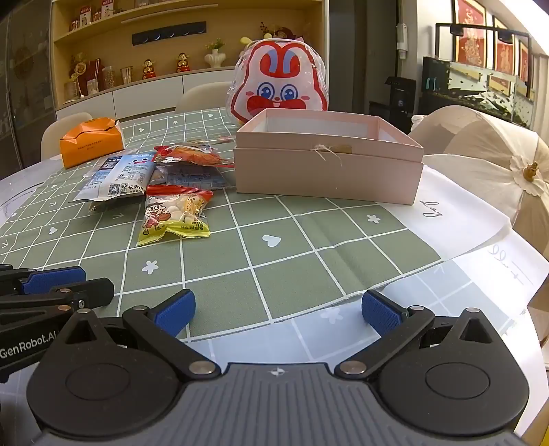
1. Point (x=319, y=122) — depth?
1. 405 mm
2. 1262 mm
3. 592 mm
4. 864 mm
1
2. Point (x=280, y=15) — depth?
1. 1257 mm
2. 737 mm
1
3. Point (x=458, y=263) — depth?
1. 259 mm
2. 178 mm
2
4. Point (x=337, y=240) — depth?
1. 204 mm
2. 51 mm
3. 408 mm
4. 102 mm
1
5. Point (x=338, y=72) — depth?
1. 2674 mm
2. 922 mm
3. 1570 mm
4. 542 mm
1
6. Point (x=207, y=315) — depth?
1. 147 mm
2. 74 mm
1
